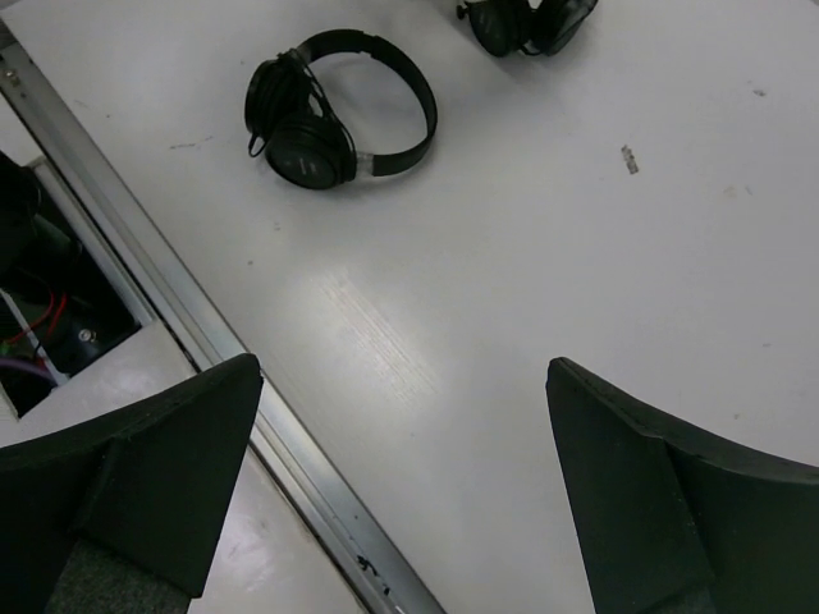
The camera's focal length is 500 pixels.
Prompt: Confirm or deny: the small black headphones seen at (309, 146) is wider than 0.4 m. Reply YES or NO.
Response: NO

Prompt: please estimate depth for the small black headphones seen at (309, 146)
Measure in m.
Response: 0.407

